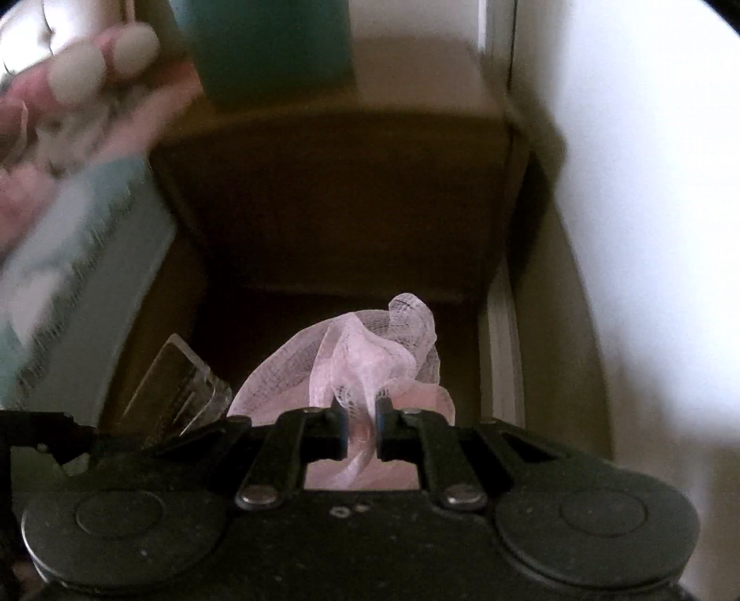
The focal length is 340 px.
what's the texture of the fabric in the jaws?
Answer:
It has a fine, see-through mesh weave.
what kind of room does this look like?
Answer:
A bedroom, beside a bed
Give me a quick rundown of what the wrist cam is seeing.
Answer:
The gripper's two dark jaws are pinching a piece of sheer pink fabric. Behind it is a brown wooden piece of furniture with a teal container on top, and a clear plastic container sits to the left of the fabric. A bed with pink and blue-green bedding is on the left, and a pale wall is on the right.
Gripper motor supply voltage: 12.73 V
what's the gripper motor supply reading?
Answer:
12.73 V
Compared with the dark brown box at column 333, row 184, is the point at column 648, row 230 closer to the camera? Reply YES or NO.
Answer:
YES.
